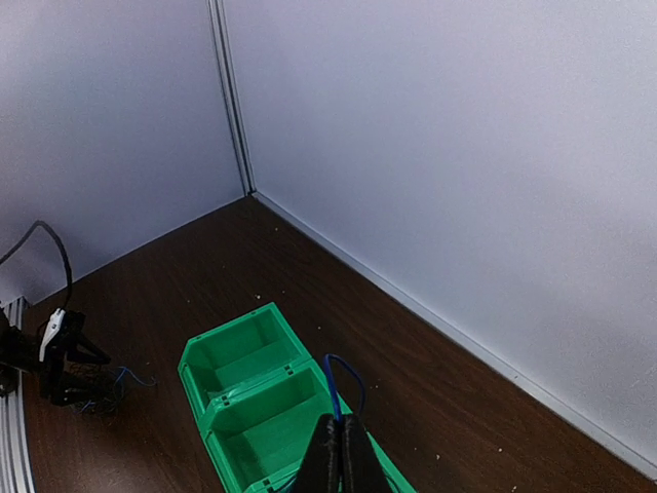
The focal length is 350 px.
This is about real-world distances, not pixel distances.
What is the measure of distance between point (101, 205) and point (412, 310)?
2.451 feet

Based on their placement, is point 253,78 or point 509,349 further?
point 253,78

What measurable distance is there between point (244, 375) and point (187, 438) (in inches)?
5.23

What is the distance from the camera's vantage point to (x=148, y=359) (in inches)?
20.54

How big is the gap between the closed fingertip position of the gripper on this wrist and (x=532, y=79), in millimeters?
355

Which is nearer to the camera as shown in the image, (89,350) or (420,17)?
(420,17)

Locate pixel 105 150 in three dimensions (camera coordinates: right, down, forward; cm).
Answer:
(-53.3, -21.9, 67.4)

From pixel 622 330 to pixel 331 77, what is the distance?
0.55m

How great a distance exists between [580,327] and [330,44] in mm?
539

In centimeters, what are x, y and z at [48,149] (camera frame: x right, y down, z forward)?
(-63.6, -21.2, 57.7)

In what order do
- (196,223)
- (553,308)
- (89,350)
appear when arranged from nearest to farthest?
(553,308), (89,350), (196,223)

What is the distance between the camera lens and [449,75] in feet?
1.19

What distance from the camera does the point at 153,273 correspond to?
2.308 feet

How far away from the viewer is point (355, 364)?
0.51 meters

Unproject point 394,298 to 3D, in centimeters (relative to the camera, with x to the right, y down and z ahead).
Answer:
(11.0, 9.6, 61.4)

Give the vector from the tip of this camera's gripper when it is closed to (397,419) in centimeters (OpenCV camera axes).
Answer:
(8.5, 18.2, 33.4)

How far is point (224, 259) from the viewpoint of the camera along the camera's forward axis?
726 mm

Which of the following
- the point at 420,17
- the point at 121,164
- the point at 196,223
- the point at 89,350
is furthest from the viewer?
the point at 196,223

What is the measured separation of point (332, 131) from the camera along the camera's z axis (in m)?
0.59

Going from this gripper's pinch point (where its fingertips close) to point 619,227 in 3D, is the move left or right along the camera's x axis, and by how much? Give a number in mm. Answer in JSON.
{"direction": "right", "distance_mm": 292}

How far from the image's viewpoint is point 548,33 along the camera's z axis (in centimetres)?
24.6

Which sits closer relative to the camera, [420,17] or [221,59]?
[420,17]

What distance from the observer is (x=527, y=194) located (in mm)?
355

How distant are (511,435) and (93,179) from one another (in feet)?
3.14

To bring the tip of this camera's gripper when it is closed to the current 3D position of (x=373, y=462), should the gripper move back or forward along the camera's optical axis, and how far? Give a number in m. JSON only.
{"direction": "back", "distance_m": 0.026}

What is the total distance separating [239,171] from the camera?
37.47 inches

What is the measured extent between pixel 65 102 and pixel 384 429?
87.2cm
